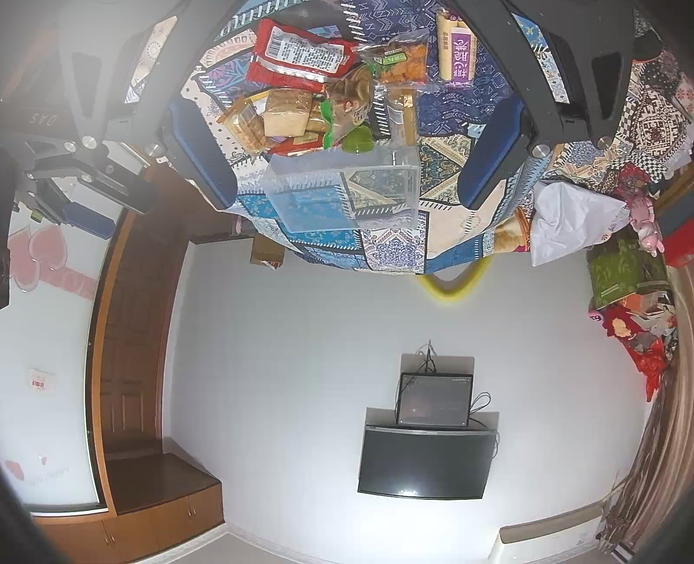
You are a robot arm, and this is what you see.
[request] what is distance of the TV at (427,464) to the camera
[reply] 114.0 centimeters
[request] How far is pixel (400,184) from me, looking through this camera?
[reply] 48.3 centimeters
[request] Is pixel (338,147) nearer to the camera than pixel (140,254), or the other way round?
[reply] pixel (338,147)
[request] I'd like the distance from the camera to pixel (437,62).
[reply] 22.5 centimeters
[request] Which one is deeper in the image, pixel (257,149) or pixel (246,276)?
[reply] pixel (246,276)
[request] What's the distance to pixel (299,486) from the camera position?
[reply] 134.2 centimeters
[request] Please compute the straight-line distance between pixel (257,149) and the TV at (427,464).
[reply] 151.7 centimeters
